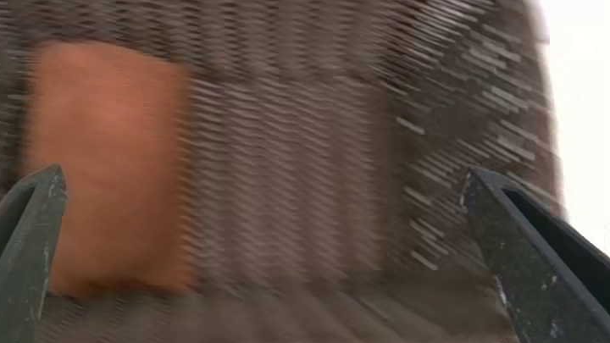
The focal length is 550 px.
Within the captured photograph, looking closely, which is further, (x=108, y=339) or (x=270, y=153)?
(x=270, y=153)

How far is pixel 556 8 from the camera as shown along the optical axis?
1.324ft

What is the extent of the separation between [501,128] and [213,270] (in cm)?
16.5

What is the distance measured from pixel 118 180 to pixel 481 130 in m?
0.17

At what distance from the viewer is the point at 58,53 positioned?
0.26 m

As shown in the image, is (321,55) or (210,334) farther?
(321,55)

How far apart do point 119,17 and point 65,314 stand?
15.8cm

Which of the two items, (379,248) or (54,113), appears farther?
(379,248)

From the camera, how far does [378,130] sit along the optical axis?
346mm

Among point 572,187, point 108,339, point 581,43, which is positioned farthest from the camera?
point 581,43

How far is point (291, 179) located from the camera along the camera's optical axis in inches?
12.90

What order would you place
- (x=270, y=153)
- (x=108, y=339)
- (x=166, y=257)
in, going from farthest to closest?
(x=270, y=153) → (x=166, y=257) → (x=108, y=339)

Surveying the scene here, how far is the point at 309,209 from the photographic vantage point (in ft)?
1.06

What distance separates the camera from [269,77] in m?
0.34

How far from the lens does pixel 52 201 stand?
0.11 metres

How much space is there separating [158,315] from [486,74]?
193 millimetres

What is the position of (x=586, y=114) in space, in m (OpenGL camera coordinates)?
(0.179, 0.036, -0.383)

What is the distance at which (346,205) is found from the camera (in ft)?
1.08

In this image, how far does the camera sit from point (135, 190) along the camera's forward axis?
252mm

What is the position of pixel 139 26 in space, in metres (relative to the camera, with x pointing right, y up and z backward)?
(-0.091, 0.080, -0.295)

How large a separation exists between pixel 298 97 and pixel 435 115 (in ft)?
0.27

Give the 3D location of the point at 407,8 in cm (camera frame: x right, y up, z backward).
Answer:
(5.2, 8.5, -30.2)

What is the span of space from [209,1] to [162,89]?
5.2 cm
